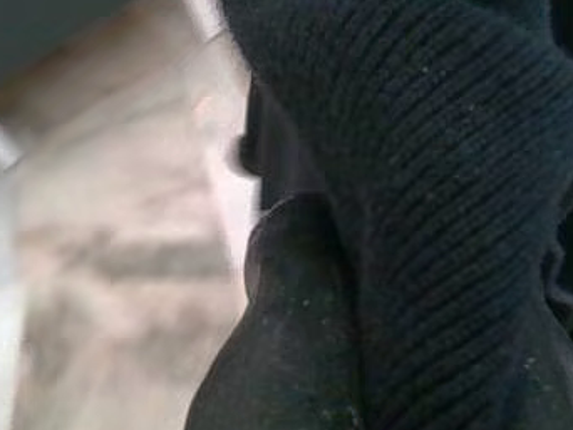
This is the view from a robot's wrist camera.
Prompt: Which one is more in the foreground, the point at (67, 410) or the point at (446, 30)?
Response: point at (446, 30)

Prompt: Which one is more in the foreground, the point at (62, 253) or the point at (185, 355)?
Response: point at (185, 355)

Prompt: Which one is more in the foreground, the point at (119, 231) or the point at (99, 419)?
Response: point at (99, 419)

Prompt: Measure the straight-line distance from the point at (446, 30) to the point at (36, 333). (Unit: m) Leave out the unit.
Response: 0.937

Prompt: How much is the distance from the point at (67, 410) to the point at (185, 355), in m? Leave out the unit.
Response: 0.158

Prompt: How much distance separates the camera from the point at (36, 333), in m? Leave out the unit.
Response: 0.911

